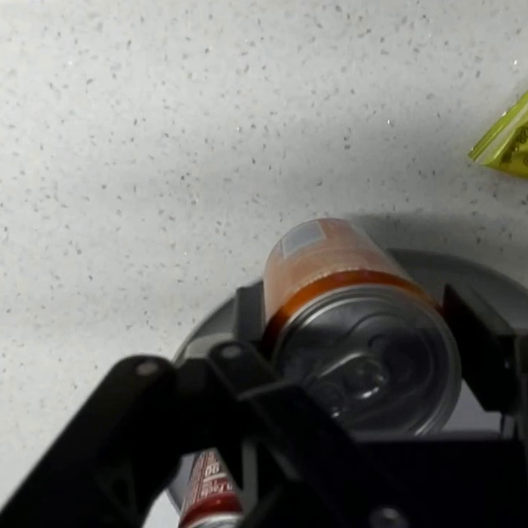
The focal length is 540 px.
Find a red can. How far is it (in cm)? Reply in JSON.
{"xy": [210, 503], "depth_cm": 24.0}
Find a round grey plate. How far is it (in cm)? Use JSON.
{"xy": [438, 270], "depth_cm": 29.3}
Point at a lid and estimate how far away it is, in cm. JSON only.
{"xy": [366, 345], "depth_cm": 15.2}
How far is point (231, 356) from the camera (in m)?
0.12
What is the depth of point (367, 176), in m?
0.28
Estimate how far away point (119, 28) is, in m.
0.26
